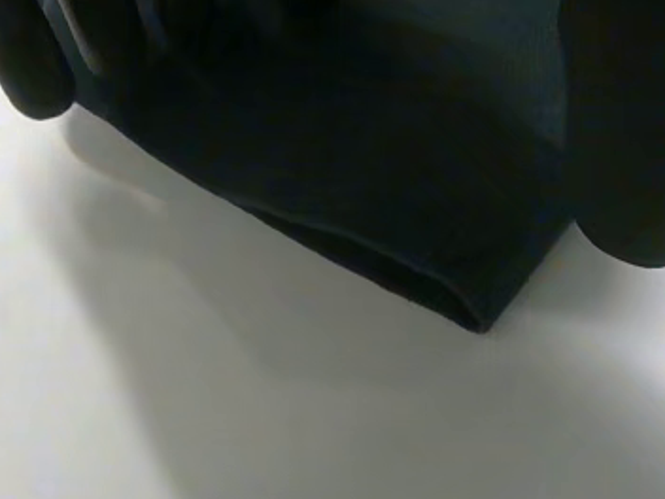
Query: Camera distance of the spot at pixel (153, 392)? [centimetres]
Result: 20.5 centimetres
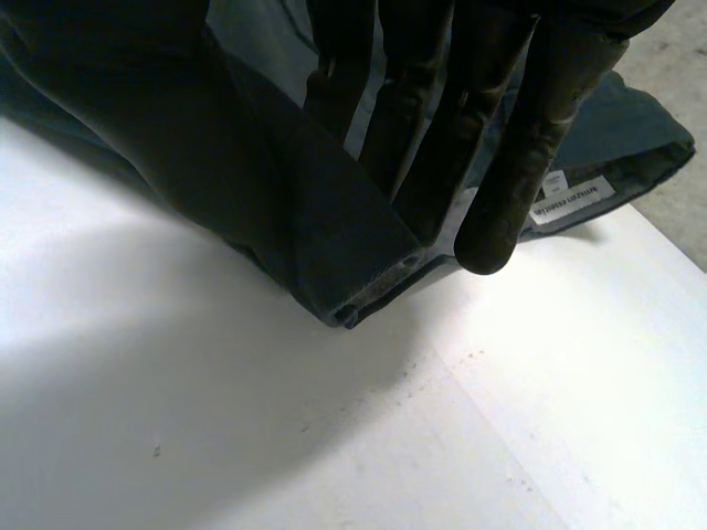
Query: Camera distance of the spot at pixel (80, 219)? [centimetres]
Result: 12.3 centimetres
